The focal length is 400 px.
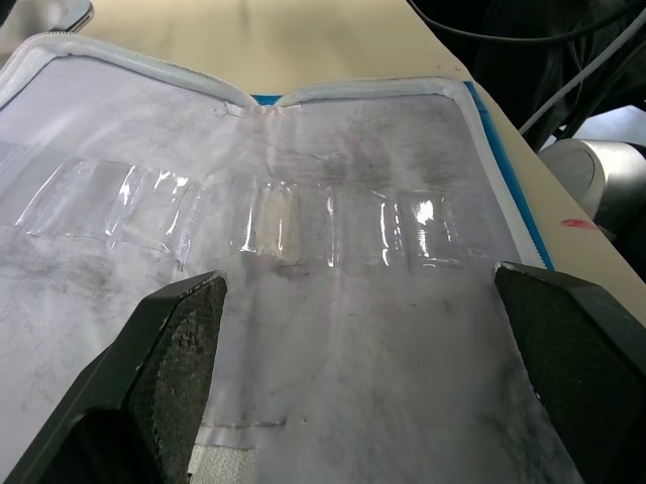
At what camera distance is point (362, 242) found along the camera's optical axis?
112 millimetres

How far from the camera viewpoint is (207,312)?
3.34 inches

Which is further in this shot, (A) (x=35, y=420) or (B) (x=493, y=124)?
(B) (x=493, y=124)

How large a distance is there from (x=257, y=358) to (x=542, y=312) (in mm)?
62

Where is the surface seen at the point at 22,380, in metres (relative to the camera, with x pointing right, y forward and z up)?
(-0.067, 0.087, -0.031)

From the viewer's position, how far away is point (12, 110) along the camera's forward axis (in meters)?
0.140

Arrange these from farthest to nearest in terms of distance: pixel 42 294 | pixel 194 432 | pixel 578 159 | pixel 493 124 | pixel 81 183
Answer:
pixel 578 159
pixel 493 124
pixel 81 183
pixel 42 294
pixel 194 432

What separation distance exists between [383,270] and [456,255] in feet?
0.066

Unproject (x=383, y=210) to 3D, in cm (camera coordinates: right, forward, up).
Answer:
(1.7, 11.8, 0.9)

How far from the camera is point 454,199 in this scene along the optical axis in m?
0.120

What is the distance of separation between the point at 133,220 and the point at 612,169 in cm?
32.4

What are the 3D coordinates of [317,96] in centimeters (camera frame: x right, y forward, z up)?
(-0.3, 16.8, 6.2)

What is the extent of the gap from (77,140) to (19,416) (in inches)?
3.60

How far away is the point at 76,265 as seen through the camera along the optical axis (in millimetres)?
104

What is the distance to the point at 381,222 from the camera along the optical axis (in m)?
0.116

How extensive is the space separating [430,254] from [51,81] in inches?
6.10

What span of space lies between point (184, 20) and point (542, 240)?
0.279 metres

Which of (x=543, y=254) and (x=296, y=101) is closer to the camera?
(x=543, y=254)

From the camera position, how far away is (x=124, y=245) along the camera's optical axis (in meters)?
0.110

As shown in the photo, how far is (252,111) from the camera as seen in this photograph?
15.9 centimetres

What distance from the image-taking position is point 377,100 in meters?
0.165

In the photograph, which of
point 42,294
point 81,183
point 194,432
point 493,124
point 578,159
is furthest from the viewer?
point 578,159

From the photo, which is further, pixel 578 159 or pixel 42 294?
pixel 578 159
